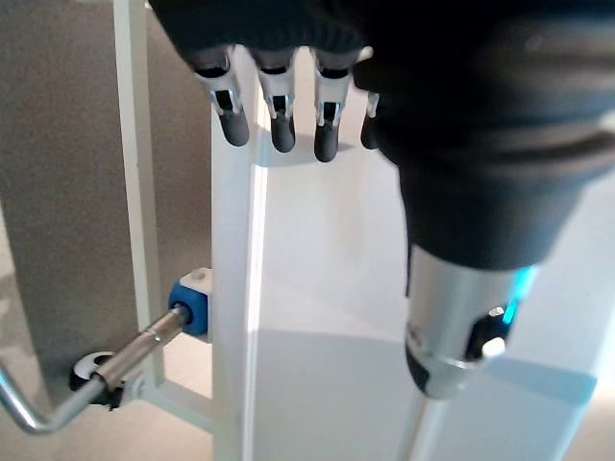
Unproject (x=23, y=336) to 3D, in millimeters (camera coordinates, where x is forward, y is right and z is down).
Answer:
(407, -395, 122)

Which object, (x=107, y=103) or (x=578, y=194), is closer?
(x=578, y=194)

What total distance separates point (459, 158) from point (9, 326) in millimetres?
557

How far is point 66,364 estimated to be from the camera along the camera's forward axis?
0.458 m

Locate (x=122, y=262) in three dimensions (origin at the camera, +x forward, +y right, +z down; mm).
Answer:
(513, -325, 26)

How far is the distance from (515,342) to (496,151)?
0.560ft

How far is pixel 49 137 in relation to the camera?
396 millimetres

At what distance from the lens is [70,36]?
1.279ft

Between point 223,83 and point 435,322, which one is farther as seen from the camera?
point 223,83

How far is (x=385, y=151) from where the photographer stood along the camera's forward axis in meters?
0.064

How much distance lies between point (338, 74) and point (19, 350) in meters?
0.539

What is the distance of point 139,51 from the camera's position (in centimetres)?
37.6

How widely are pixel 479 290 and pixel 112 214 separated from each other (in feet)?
1.824

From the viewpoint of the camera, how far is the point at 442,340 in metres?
0.073

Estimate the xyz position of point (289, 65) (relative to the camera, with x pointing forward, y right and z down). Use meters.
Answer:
(0.138, -0.011, -0.084)

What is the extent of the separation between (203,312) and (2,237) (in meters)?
0.301

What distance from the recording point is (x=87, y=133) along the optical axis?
434mm

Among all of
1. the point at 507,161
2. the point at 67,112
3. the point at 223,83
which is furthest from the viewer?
the point at 67,112

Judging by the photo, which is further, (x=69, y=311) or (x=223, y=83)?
(x=69, y=311)

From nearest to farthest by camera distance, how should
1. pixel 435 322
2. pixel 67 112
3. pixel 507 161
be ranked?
1. pixel 507 161
2. pixel 435 322
3. pixel 67 112

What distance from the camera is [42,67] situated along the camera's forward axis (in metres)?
0.375

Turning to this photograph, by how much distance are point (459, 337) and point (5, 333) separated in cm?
54.9

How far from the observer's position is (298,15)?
0.060 meters
